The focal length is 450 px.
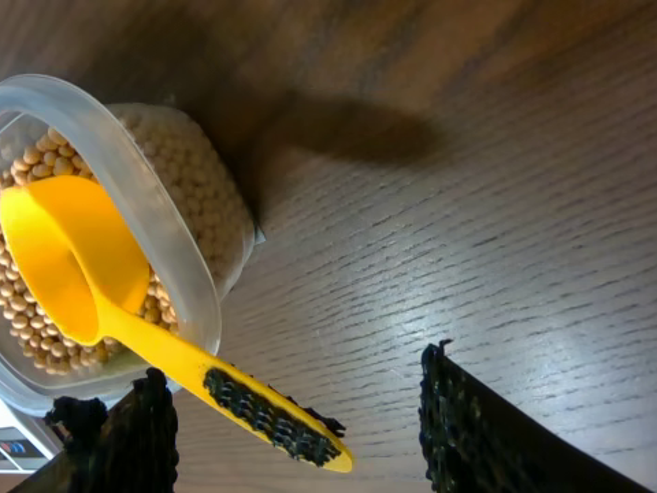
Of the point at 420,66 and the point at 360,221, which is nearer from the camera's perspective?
the point at 420,66

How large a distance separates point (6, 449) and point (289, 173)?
1.296 feet

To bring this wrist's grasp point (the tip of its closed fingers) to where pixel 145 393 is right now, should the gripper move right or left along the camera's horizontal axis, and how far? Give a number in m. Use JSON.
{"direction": "left", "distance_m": 0.025}

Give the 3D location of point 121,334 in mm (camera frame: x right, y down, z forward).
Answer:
(-69, 29, 140)

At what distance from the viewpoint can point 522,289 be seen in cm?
17.2

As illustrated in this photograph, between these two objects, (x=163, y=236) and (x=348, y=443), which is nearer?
(x=163, y=236)

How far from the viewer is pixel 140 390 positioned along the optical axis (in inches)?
3.31

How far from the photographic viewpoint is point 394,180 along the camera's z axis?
0.556ft

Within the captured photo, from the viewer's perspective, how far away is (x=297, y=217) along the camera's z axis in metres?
0.191

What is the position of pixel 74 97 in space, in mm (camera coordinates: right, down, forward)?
(-72, -42, 118)

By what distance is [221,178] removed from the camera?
0.590ft

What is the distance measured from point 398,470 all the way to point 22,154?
0.757ft

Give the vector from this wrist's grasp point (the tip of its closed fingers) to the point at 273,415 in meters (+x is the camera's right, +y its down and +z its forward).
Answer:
(-0.005, 0.012, 0.027)

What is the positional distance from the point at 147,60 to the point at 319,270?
0.117 metres

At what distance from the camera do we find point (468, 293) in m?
0.179

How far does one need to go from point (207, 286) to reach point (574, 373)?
14.2 centimetres

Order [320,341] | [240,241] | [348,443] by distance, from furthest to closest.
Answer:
1. [348,443]
2. [320,341]
3. [240,241]

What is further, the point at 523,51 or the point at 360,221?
the point at 360,221

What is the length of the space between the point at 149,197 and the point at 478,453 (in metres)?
0.102

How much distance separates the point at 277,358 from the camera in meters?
0.230

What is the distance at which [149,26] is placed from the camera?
0.571ft

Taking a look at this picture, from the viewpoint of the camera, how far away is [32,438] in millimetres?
338

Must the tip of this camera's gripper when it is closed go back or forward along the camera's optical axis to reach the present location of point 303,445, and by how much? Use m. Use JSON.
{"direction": "forward", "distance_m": 0.026}

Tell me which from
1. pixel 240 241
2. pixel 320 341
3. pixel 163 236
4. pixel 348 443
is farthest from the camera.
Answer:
pixel 348 443

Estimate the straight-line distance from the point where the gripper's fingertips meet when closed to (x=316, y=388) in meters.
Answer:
0.140

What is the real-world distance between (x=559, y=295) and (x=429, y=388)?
4.03 inches

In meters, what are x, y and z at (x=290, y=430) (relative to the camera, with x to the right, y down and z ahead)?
(-0.010, 0.050, 0.121)
